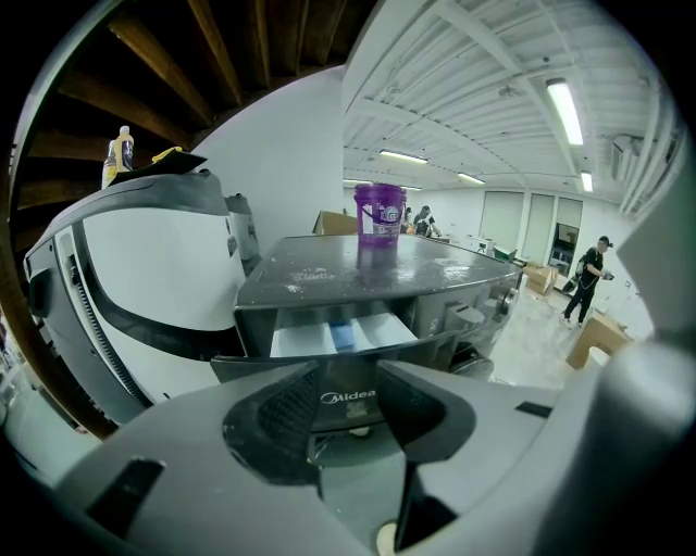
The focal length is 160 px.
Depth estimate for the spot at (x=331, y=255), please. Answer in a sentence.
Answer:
The photo places the spot at (x=331, y=255) at a depth of 361 millimeters.
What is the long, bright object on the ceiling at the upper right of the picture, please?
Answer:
It is a ceiling light.
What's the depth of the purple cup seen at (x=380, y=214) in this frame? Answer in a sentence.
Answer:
From the lens, the purple cup seen at (x=380, y=214) is about 468 millimeters away.
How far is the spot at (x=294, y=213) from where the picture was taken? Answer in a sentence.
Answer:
From the lens, the spot at (x=294, y=213) is about 1428 millimeters away.
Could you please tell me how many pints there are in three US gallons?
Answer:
There are 24 US pints in three US gallons.
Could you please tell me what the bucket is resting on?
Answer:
The dark Midea appliance
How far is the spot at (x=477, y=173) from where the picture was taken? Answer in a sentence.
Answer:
The spot at (x=477, y=173) is at a depth of 3425 millimeters.
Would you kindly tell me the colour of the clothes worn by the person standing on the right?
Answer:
The person's clothes are black.
